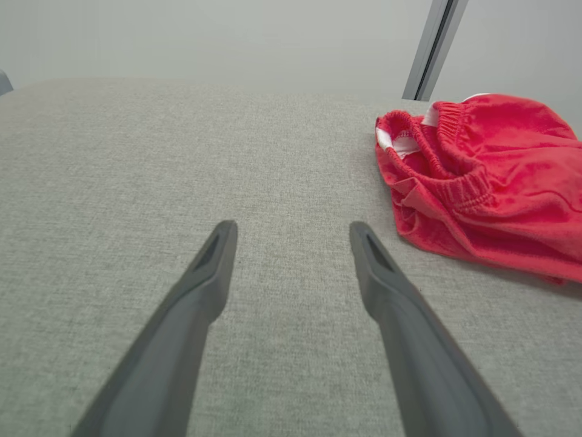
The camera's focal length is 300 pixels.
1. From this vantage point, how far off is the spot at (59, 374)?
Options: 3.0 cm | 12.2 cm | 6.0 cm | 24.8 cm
12.2 cm
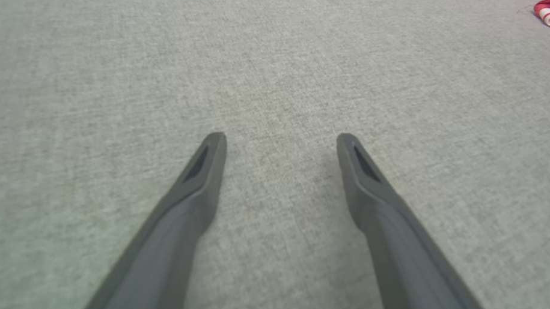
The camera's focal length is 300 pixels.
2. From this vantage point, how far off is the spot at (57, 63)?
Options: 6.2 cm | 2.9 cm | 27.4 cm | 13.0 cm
13.0 cm
